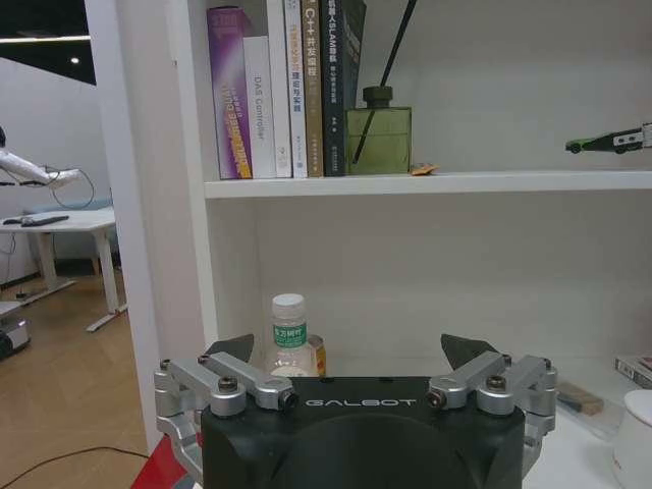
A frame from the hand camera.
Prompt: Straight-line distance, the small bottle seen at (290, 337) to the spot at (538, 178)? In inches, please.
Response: Somewhere around 13.2 inches.

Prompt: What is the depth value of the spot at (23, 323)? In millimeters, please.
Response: The spot at (23, 323) sits about 2545 millimeters away.

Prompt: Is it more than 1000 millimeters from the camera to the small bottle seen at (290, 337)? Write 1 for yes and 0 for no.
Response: 0

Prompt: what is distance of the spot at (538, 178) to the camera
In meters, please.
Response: It's roughly 0.440 meters from the lens.

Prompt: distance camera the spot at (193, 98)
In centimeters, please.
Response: It's roughly 44.2 centimeters from the lens.

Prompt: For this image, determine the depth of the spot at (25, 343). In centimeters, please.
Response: I'd say 258.5 centimeters.

